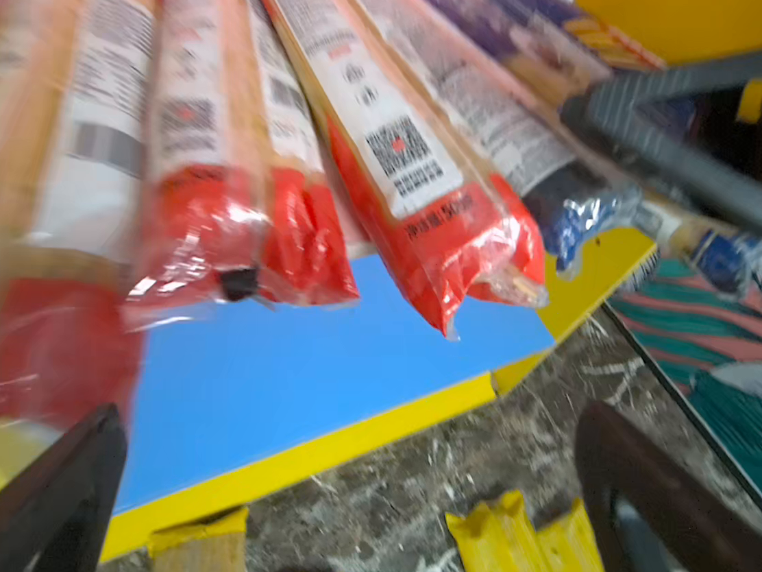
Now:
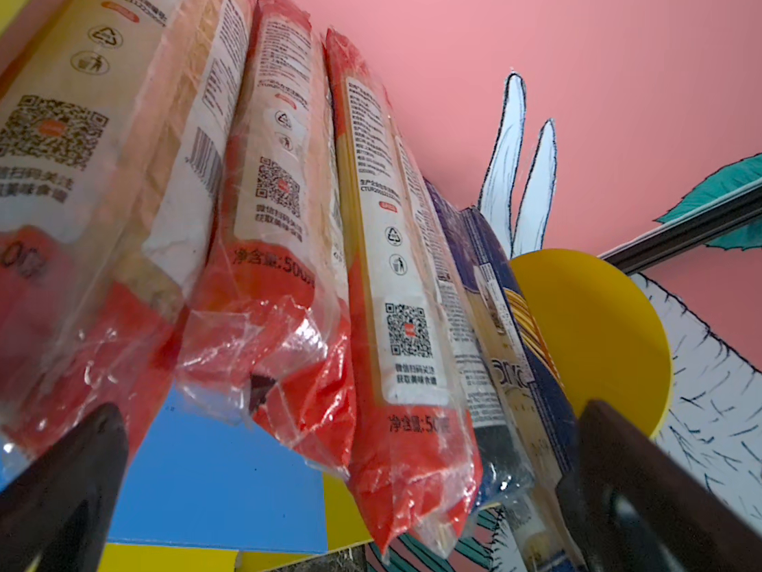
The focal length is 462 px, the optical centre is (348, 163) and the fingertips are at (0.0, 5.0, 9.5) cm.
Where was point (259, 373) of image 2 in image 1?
[222, 271]
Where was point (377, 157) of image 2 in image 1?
[314, 15]
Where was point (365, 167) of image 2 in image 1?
[304, 33]
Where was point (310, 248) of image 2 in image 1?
[227, 147]
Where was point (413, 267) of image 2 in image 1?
[387, 87]
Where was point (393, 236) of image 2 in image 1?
[354, 74]
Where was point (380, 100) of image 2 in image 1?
out of view
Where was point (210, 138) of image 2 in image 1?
[96, 122]
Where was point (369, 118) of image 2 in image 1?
out of view
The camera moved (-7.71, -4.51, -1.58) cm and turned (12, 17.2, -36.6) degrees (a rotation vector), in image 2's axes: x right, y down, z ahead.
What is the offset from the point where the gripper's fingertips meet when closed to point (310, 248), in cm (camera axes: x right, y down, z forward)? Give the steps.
Same point in image 1: (227, 147)
Lens distortion: small
With the camera's turn undone = (227, 147) rotated by (-12, -17.2, 36.6) degrees = (79, 117)
Disparity in x = 79 - 310 = -231 px
Pixels from centre = 79 - 348 = -269 px
Depth = (focal length · move right - pixels from centre · move ahead) / disparity = (462 · (-7.71) - (-269) · (-1.58)) / (-231) = (-3562.02 - 425.02) / (-231) = -3987.04 / (-231) = 17.3 cm
Right of the camera ≈ -1.4 cm
Down from the camera ≈ 3.0 cm
Offset = (right, down, depth) - fingertips = (-1.4, 3.0, 17.3) - (0.0, 5.0, 9.5) = (-1.4, -2.0, 7.8) cm
If I closed now, would that point be between the fingertips? no
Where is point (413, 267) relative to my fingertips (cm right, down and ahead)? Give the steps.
Same point in image 1: (387, 87)
Lens distortion: small
With the camera's turn undone = (387, 87) rotated by (-12, -17.2, 36.6) degrees = (264, 173)
Disparity in x = 264 - 413 = -149 px
Pixels from centre = 264 - 348 = -84 px
Depth = (focal length · move right - pixels from centre · move ahead) / disparity = (462 · (-7.71) - (-84) · (-1.58)) / (-149) = (-3562.02 - 132.72) / (-149) = -3694.74 / (-149) = 24.8 cm
Right of the camera ≈ 3.5 cm
Down from the camera ≈ 5.3 cm
Offset = (right, down, depth) - fingertips = (3.5, 5.3, 24.8) - (0.0, 5.0, 9.5) = (3.5, 0.3, 15.3) cm
If I closed now, would that point be between the fingertips? no
